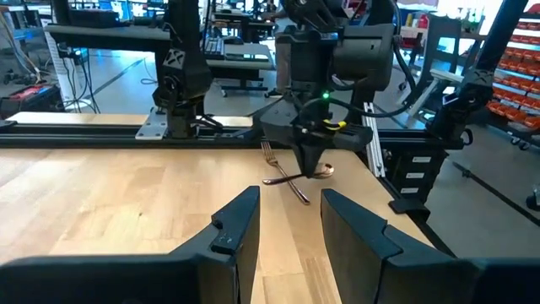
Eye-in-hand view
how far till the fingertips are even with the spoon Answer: About 37.6 centimeters.
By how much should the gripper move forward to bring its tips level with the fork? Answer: About 40.1 centimeters.
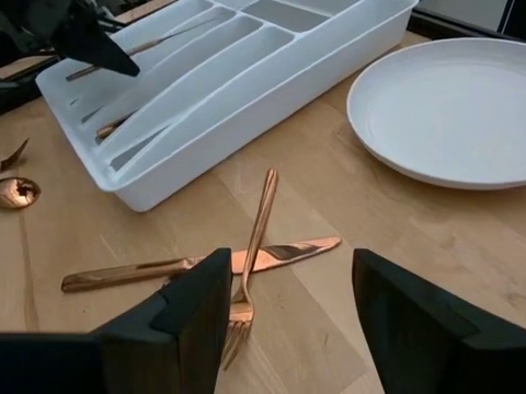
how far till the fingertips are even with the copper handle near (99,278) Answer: About 15.4 centimeters.
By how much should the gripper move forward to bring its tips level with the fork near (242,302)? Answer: About 11.6 centimeters.
